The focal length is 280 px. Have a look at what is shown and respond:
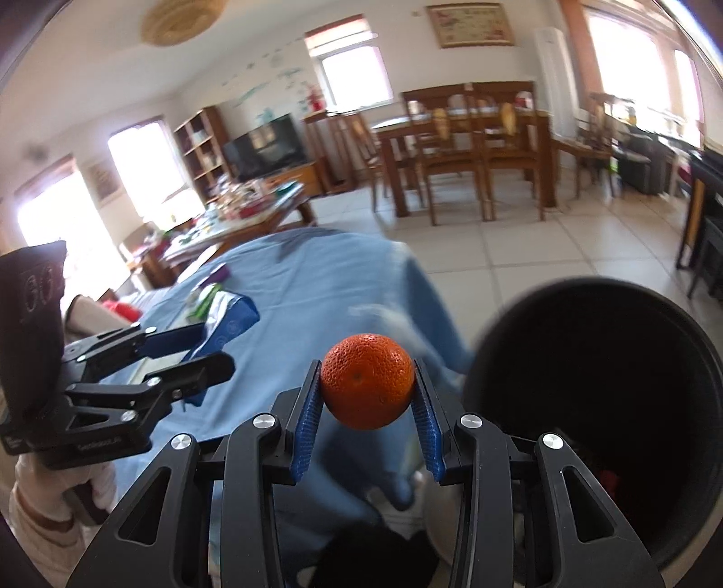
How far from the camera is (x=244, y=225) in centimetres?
190.1

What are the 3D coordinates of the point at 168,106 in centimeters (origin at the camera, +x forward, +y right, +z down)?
(299.4, -329.7, -330.5)

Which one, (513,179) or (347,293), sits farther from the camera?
(513,179)

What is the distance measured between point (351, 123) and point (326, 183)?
4.177ft

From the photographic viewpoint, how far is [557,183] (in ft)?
6.775

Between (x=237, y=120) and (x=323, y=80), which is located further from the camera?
(x=237, y=120)

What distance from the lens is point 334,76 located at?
2.767 metres

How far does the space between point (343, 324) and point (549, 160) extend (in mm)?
2135

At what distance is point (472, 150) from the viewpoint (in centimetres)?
158.0

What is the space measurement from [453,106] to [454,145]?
288 millimetres

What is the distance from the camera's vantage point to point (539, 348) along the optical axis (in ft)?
0.716

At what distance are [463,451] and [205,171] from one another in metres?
4.833

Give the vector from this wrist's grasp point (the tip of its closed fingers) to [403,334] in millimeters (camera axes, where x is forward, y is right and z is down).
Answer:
(146, 40, -4)

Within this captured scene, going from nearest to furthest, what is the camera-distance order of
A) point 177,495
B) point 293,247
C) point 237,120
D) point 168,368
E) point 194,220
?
point 177,495
point 168,368
point 293,247
point 194,220
point 237,120

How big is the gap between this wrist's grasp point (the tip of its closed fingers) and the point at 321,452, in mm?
103

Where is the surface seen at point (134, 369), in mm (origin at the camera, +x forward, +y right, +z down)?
(344, -383, 114)

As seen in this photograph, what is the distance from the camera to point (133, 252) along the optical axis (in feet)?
8.758

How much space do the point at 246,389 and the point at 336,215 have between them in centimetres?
262.0

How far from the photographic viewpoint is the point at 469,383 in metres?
0.181

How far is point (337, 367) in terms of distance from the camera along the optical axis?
102 mm

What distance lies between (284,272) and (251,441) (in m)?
0.364

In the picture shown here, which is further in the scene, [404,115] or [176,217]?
[176,217]

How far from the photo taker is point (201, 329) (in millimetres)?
175

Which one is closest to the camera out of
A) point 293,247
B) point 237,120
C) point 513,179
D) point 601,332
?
point 601,332

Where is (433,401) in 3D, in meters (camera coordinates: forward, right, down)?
(0.093, 0.025, 0.036)

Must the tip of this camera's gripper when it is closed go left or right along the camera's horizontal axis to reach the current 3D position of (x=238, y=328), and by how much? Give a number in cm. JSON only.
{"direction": "left", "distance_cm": 7.7}

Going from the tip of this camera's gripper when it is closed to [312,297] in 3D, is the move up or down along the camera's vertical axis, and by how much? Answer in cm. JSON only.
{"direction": "up", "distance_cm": 4.1}
